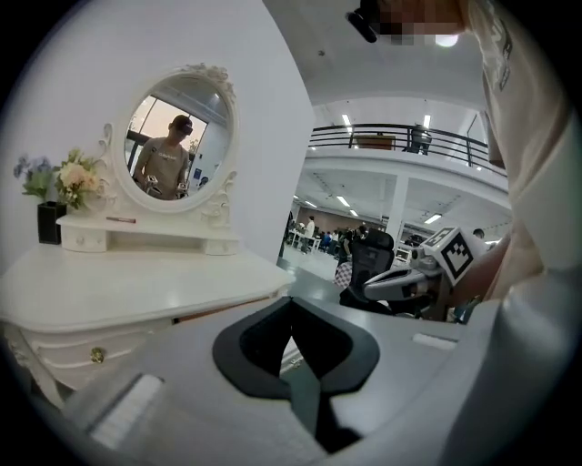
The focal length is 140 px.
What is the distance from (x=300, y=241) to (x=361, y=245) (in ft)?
14.15

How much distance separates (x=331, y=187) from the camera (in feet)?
15.50

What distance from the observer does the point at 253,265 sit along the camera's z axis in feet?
2.05

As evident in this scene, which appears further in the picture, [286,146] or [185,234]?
[286,146]

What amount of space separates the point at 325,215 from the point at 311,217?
2.226 feet

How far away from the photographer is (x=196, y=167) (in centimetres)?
55.5

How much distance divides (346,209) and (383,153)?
3074mm

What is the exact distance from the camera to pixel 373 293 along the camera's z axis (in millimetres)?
201

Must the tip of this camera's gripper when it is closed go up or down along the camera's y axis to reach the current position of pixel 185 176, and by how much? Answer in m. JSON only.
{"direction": "up", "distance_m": 0.306}

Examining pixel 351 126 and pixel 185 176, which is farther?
pixel 351 126

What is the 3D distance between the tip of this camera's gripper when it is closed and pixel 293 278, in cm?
52.8

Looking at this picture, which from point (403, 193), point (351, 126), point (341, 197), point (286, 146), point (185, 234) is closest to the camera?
point (185, 234)

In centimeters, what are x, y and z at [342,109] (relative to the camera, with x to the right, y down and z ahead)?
(173.2, -406.3, 357.7)

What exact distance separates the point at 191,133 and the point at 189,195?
299 millimetres

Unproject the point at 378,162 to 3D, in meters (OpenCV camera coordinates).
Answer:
(1.909, -1.477, 2.512)

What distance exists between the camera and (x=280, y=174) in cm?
100.5

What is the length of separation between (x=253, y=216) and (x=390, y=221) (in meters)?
2.63

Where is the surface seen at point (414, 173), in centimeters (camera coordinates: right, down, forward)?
(245.8, -113.7, 207.6)

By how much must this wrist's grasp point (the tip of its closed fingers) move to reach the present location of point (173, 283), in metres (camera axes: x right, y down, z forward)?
(-0.339, 0.097, 0.194)

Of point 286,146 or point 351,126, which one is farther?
point 351,126

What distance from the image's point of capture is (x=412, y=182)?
2.27 meters

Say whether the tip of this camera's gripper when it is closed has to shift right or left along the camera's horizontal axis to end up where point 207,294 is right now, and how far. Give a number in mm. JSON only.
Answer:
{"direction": "left", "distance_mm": 235}

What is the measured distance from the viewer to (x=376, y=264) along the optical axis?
128.3 centimetres

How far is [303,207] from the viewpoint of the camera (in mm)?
5484

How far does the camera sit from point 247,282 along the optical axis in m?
0.46

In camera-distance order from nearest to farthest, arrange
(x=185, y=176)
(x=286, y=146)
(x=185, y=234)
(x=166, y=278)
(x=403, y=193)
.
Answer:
1. (x=166, y=278)
2. (x=185, y=234)
3. (x=185, y=176)
4. (x=286, y=146)
5. (x=403, y=193)

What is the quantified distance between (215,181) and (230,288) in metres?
0.52
